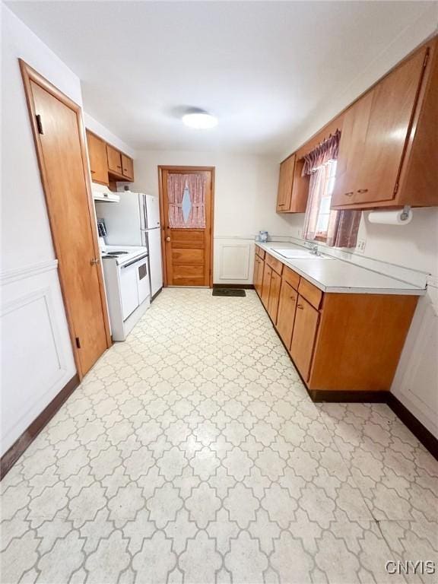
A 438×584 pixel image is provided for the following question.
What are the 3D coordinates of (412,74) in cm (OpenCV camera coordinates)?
(102, -115, 121)

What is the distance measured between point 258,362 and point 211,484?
1127mm

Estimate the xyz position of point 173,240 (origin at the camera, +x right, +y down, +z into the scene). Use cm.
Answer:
(-82, -93, 414)

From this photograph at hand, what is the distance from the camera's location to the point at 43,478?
3.96 feet

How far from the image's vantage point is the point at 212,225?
159 inches

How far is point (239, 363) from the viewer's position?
7.12 ft

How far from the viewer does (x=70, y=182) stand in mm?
1702

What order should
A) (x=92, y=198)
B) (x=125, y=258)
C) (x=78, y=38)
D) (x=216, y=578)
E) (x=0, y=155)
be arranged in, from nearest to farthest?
1. (x=216, y=578)
2. (x=0, y=155)
3. (x=78, y=38)
4. (x=92, y=198)
5. (x=125, y=258)

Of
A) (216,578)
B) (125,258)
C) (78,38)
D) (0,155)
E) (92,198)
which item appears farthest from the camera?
(125,258)

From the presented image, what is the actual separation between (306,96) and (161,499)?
3.03 metres

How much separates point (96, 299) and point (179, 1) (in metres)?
2.02

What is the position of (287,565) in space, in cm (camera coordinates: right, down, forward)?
(28, 110, 92)

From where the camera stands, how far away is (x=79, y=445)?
1.39m

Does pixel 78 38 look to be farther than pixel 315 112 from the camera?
No

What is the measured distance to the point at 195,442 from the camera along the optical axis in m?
1.42

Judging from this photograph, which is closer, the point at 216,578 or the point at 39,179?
the point at 216,578

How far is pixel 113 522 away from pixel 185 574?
382 millimetres

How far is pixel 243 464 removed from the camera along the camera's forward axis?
1296 millimetres

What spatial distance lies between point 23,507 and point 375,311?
222cm

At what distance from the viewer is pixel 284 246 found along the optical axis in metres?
3.46

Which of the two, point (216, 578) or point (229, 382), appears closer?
point (216, 578)

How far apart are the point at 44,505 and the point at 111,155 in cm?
342

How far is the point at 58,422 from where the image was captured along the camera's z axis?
5.06ft
